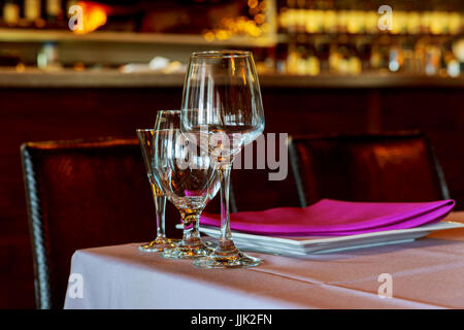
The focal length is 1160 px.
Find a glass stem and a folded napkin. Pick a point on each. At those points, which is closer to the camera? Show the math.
Glass stem: pixel (225, 212), depth ≈ 115.9 cm
Folded napkin: pixel (334, 218), depth ≈ 135.2 cm
Compare the depths: 115.9 < 135.2
Answer: glass stem
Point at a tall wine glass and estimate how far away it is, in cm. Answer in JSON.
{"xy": [222, 127], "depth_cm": 113.3}
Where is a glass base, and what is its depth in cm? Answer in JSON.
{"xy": [227, 261], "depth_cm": 114.6}
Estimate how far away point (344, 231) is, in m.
1.247
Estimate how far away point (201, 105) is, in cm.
113.1
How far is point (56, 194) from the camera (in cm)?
152.5
